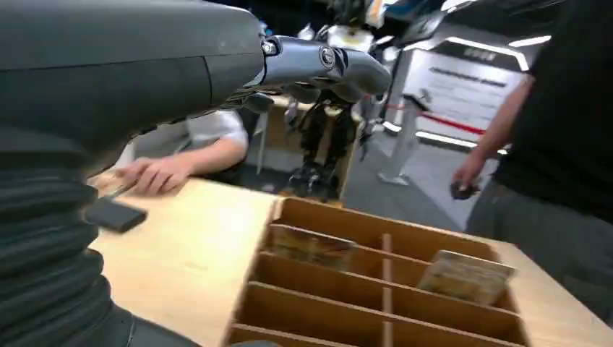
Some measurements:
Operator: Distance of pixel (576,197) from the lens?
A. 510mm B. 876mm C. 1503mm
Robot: A.
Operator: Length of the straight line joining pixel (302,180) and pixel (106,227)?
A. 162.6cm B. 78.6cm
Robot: A.
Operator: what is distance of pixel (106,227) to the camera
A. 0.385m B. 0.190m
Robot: A.
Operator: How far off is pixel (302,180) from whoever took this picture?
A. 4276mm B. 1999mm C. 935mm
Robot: B.
